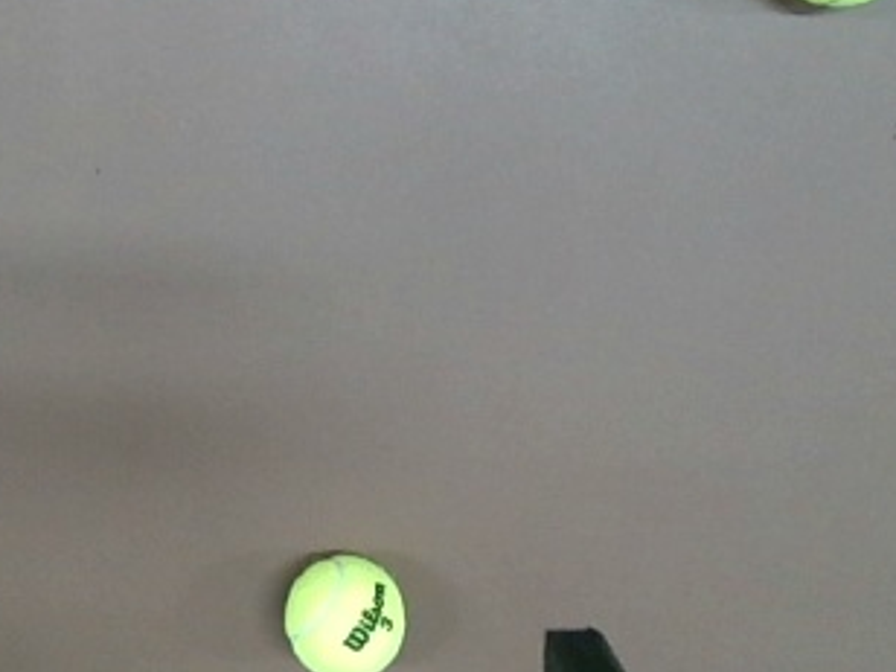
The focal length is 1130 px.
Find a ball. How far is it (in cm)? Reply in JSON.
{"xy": [344, 621], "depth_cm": 61.6}
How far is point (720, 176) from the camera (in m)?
0.64
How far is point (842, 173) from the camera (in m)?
0.64
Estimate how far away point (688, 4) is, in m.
0.62
